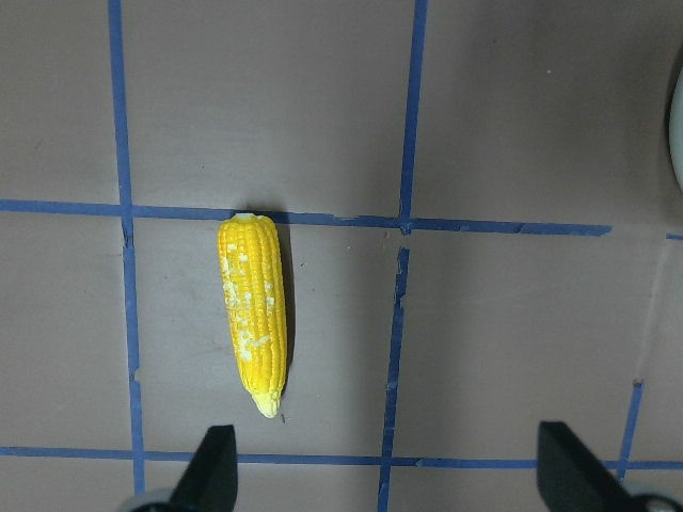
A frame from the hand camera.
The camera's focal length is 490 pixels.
**Question:** How far is the corn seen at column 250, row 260 displaced sideways from the gripper fingers? Reply in plain English.
**Answer:** Measured sideways from the fingers, the position of the corn is 0.088 m to the left.

**Question:** how far till the fingertips are even with the corn
Reply in plain English.
**Answer:** The approach depth from the fingertips to the corn is about 0.233 m.

